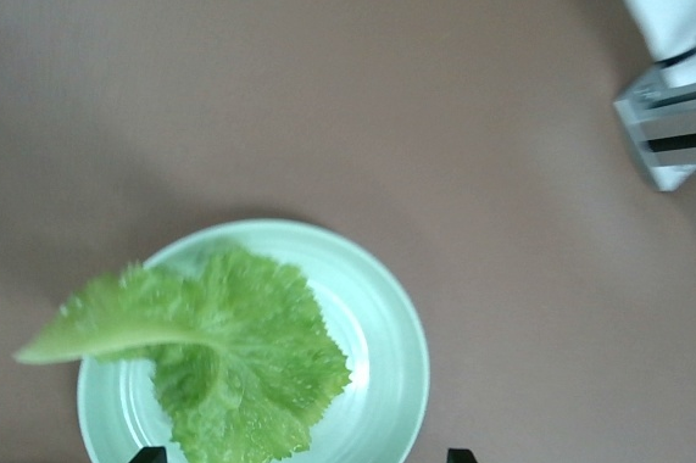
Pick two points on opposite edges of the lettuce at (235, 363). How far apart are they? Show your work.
Actual size ≈ 14.6 cm
Edges: (99, 277), (321, 417)
Apparent size = √((321 − 99)² + (417 − 277)²) = 262 px
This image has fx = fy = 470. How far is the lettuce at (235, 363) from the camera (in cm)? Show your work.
Distance from the camera = focal length × actual size / apparent size = 470 × 14.6 / 262 = 26.2 cm
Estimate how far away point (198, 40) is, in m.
0.25
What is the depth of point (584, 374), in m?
0.36
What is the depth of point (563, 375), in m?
0.35
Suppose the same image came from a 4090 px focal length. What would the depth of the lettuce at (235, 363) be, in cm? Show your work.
Distance from the camera = focal length × actual size / apparent size = 4090 × 14.6 / 262 = 227.9 cm
